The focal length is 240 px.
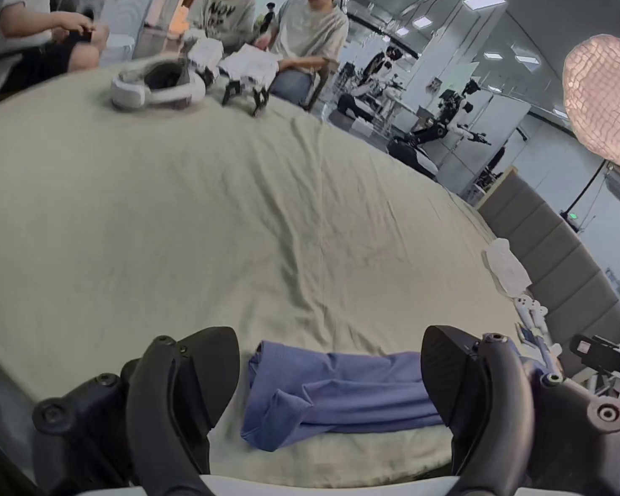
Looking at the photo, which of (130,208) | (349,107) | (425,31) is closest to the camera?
(130,208)

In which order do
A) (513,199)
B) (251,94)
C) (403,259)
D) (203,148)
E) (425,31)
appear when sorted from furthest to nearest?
(425,31)
(513,199)
(251,94)
(403,259)
(203,148)

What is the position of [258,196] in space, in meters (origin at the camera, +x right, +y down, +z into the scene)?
(-0.087, -0.085, 0.387)

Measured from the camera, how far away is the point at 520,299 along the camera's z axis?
613 millimetres

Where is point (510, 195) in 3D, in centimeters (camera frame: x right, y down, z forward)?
(112.7, -26.8, 100.0)

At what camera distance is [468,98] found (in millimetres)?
2059

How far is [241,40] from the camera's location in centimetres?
103.0

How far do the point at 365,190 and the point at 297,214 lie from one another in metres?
0.281

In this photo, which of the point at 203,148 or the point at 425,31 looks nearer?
the point at 203,148

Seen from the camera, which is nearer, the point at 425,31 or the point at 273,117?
the point at 273,117

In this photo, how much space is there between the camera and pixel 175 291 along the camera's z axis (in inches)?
8.76

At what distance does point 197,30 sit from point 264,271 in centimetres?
159.4

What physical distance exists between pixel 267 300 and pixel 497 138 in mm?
3337

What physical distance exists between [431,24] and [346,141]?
6946mm

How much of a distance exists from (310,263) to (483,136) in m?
2.989

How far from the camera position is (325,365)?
0.239 m

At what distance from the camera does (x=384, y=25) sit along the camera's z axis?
4.535 metres

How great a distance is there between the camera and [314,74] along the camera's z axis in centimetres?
118.3

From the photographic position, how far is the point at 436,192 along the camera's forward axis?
1.005 metres

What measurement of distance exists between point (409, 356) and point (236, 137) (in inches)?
21.35

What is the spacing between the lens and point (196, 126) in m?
0.448

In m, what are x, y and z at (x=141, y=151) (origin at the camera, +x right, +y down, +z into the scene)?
(-0.294, -0.153, 0.321)

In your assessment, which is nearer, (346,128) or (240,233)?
(240,233)
